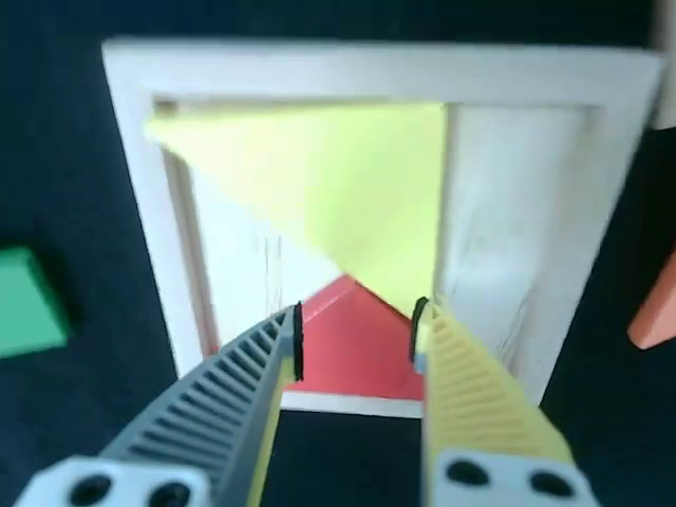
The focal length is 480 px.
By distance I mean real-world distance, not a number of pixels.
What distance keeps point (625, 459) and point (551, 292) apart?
0.096 metres

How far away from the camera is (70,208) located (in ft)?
0.463

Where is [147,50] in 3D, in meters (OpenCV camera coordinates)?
(-0.041, -0.046, 0.112)

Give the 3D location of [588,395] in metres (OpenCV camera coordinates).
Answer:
(0.089, 0.050, 0.163)

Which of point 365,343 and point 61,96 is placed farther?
point 365,343

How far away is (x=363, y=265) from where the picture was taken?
0.460ft

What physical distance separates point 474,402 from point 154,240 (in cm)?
9.7

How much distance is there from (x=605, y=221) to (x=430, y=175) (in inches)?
1.77

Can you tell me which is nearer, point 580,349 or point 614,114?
point 614,114

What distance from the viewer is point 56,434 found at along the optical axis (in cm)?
20.5

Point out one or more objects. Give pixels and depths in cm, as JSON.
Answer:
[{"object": "yellow triangle", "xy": [329, 185], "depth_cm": 12.8}, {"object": "red triangle", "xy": [353, 353], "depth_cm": 15.9}]

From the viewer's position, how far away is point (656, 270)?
13.4cm

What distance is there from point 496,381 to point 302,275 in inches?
2.58

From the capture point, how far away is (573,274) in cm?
13.0

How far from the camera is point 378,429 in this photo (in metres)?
0.184

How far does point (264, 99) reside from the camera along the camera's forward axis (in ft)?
0.384

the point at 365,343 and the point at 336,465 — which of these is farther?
the point at 336,465

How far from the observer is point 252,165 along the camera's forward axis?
12.6cm
